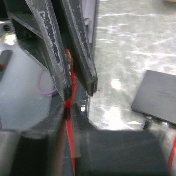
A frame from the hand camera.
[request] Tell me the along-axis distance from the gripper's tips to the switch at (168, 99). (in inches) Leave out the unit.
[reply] 3.4
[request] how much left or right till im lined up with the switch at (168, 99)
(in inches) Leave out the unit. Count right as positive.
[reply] 7.7
